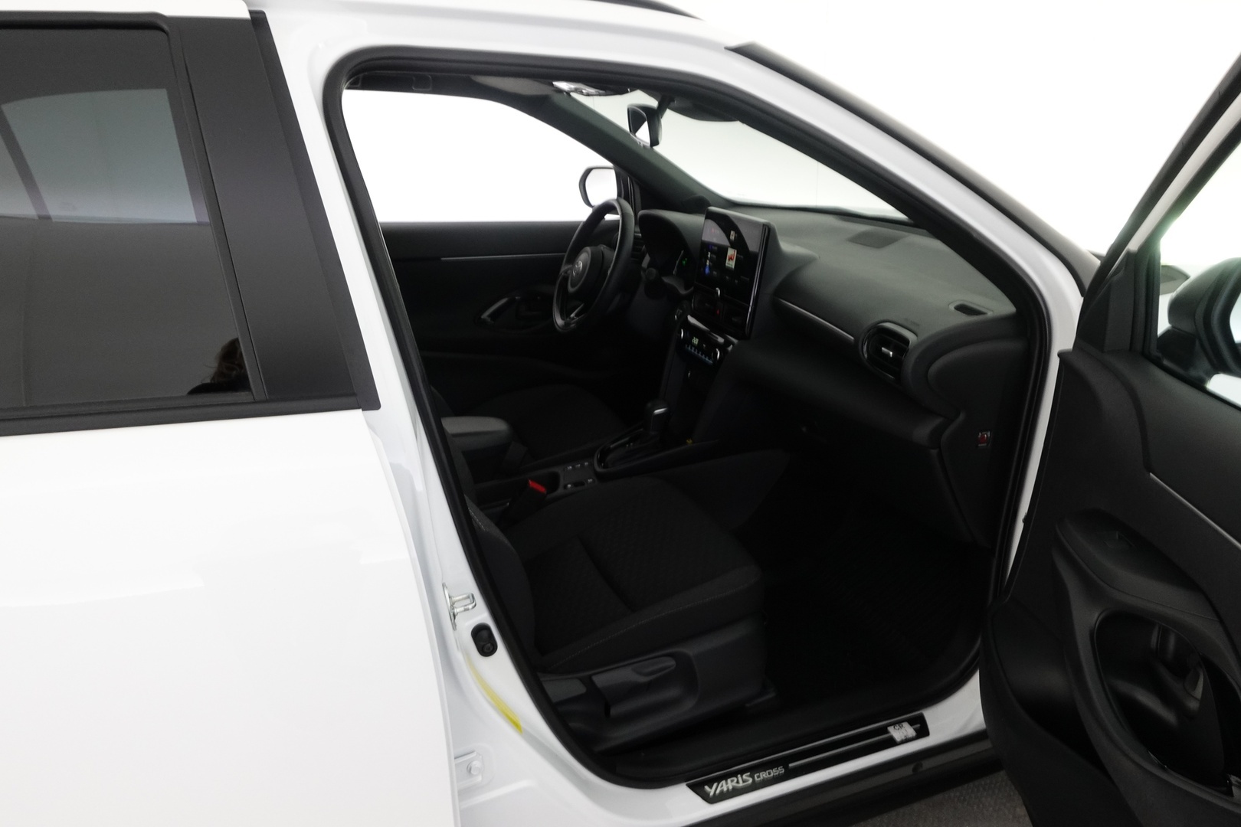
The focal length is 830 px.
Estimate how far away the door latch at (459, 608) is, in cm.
93.7
